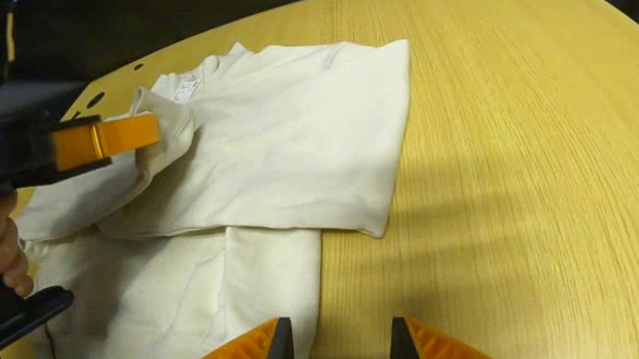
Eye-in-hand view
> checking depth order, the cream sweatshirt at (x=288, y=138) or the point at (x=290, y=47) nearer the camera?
The cream sweatshirt at (x=288, y=138)
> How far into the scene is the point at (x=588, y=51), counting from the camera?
10.6 inches
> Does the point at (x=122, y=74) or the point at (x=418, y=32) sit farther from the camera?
The point at (x=122, y=74)
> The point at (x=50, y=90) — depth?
28.4 inches
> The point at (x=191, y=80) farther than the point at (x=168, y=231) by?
8.6 inches
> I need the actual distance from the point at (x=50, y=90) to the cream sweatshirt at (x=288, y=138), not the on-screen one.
33.6 inches
